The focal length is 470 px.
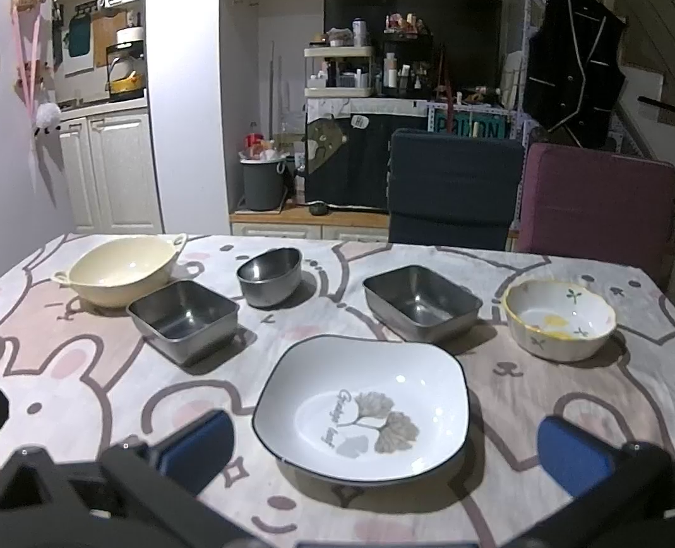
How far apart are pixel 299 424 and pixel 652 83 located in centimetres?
223.2

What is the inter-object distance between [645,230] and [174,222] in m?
2.486

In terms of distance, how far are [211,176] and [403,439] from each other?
2.252 m

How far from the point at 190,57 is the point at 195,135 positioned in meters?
0.423

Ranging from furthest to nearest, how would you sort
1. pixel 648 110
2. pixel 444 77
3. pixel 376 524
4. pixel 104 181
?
pixel 104 181, pixel 444 77, pixel 648 110, pixel 376 524

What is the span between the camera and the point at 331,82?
2221 mm

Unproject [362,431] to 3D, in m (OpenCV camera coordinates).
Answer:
(0.022, 0.148, 0.426)

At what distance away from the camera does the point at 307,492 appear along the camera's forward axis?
1.208 ft

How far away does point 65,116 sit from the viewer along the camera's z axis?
8.194 ft

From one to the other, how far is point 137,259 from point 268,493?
0.503m

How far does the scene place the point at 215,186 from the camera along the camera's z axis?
2448 millimetres

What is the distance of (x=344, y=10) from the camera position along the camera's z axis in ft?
7.505

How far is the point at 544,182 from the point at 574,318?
56.53 inches

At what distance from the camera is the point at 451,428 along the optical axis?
15.71 inches

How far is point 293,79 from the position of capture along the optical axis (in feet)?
8.322

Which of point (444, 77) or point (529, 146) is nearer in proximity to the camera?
point (529, 146)

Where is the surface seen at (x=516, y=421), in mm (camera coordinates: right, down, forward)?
(177, 146, 430)

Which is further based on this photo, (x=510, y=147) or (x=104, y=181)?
(x=104, y=181)

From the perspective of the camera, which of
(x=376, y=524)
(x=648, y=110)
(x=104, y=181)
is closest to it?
(x=376, y=524)

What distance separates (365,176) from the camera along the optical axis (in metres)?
2.344

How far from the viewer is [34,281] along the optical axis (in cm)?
74.9

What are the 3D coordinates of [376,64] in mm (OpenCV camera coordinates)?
(172, -1045, 2178)

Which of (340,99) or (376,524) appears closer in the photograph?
(376,524)
